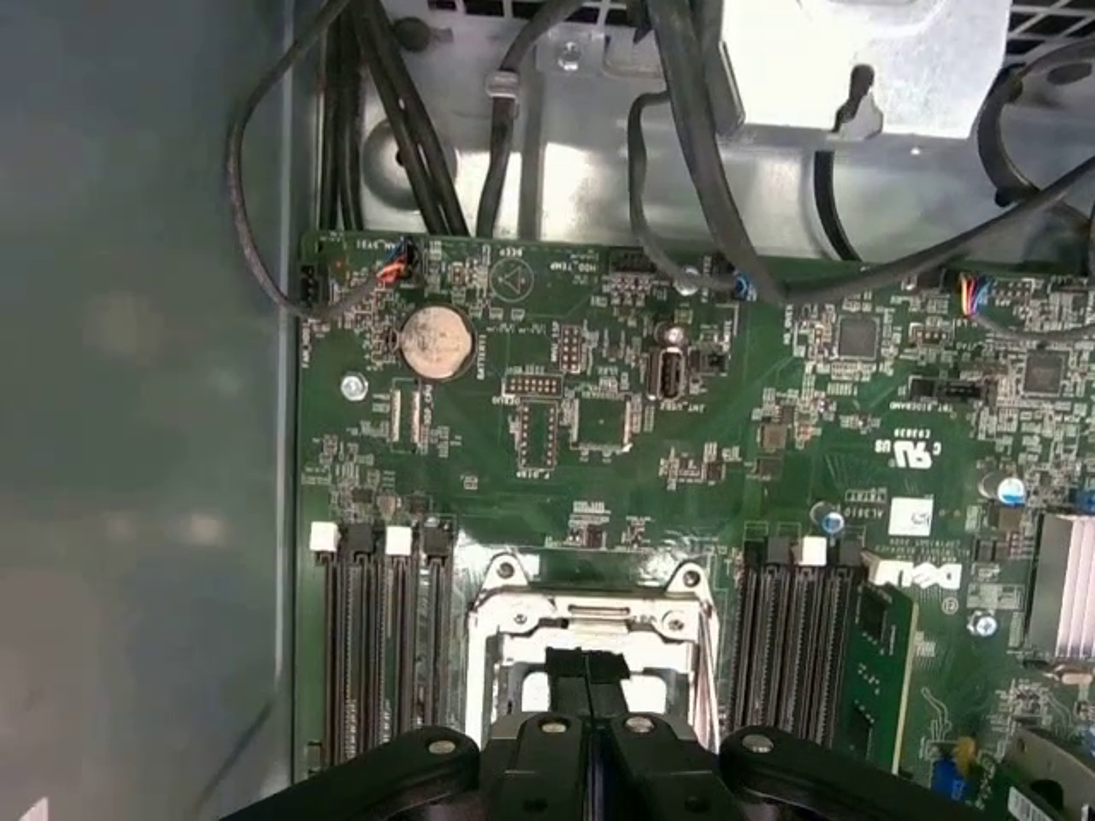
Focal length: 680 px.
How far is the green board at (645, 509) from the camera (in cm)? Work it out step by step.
Physical size ≈ 22.8 cm
Edge pixels: (298, 505), (1035, 515)
Size in pixels = √((1035 - 298)² + (515 - 505)²) = 737 px
Depth = focal length · physical size / size in pixels = 680 · 22.8 / 737 = 21.0 cm
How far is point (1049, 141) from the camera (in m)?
0.212
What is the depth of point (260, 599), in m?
0.188
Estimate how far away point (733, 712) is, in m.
0.212
